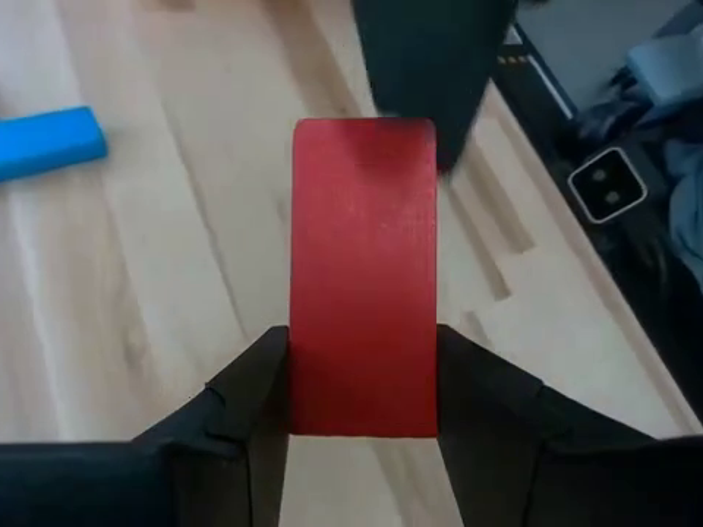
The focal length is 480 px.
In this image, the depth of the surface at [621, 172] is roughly 35.0 cm.
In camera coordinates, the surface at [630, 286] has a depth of 37.5 cm.
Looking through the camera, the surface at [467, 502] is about 8.3 cm away.
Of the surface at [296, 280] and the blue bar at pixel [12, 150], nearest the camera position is the surface at [296, 280].
